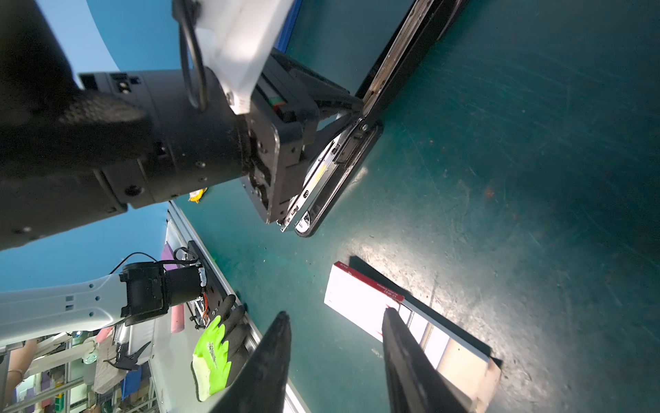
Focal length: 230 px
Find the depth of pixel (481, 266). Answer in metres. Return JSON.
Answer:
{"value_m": 0.160}
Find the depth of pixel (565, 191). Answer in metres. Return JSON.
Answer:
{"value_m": 0.134}
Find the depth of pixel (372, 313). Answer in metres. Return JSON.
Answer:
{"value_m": 0.200}
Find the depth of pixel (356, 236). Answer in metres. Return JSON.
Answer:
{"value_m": 0.231}
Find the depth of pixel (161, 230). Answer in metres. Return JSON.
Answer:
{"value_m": 0.687}
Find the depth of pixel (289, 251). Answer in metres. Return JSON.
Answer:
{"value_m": 0.300}
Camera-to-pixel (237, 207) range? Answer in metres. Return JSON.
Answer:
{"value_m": 0.398}
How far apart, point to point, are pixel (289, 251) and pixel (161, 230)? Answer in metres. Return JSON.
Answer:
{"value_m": 0.598}
